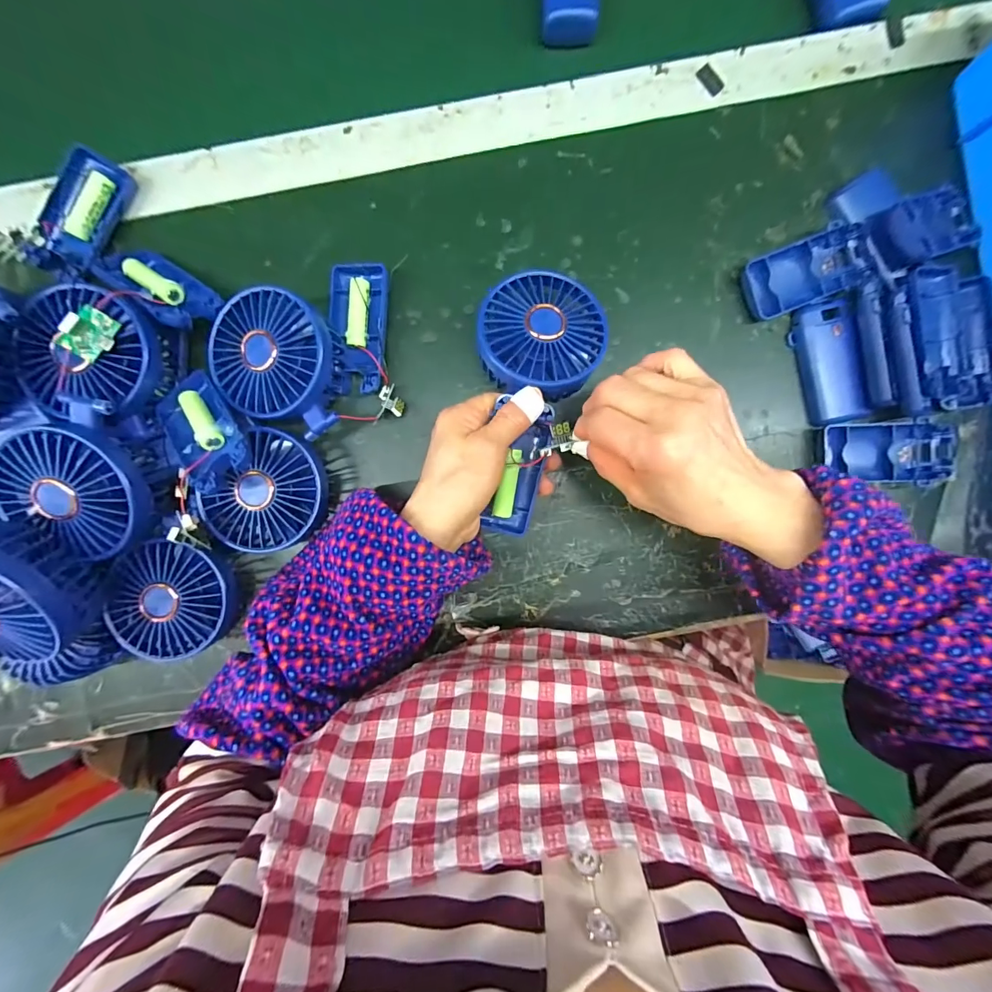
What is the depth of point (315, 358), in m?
0.28
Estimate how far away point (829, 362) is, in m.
0.32
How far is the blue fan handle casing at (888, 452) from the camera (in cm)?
33.5
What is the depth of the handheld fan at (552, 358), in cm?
29.2
